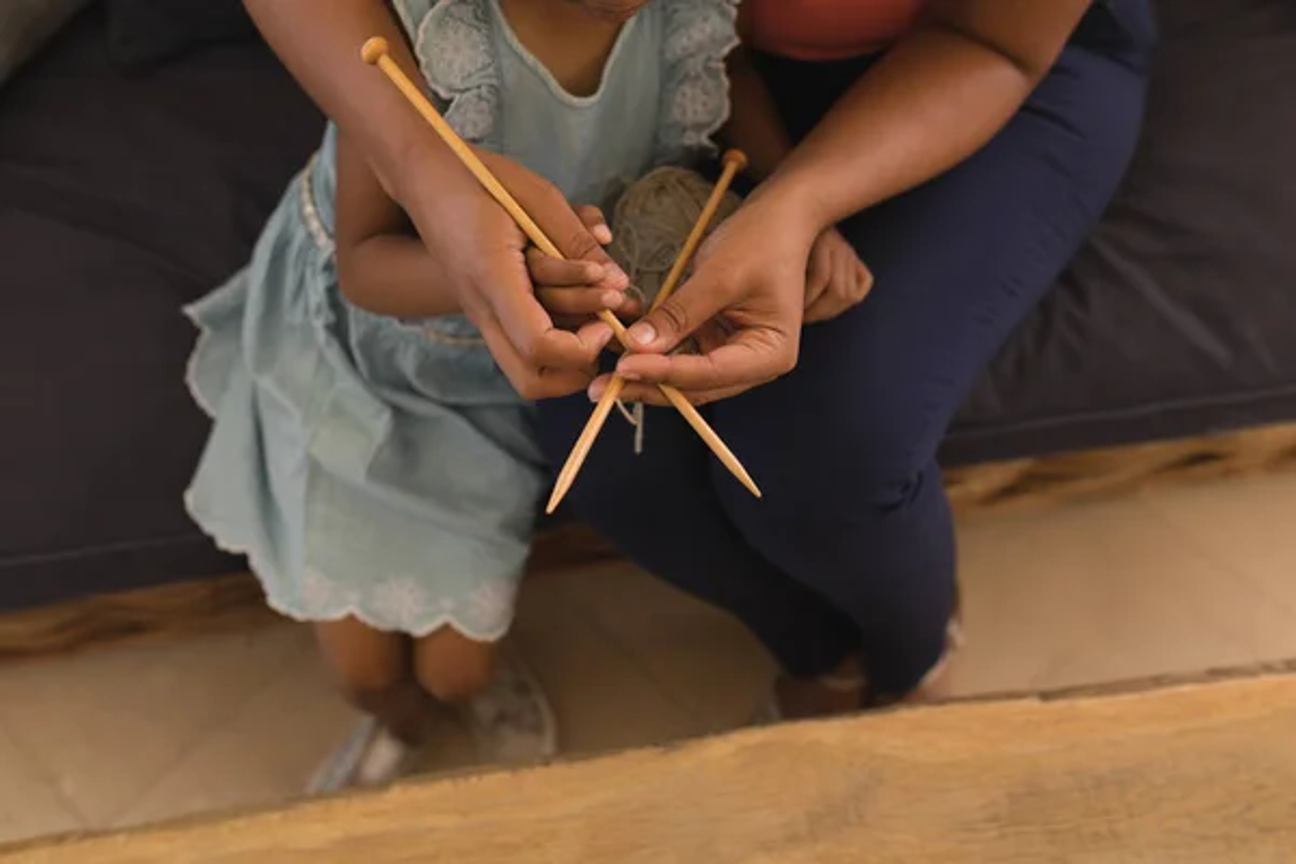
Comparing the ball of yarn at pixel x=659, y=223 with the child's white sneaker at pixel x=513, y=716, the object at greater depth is the child's white sneaker.
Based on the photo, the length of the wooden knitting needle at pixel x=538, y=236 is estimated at 0.35m.
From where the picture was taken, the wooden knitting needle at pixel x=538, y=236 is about 1.25m away.
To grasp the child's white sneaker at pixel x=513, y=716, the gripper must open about 0.07m.
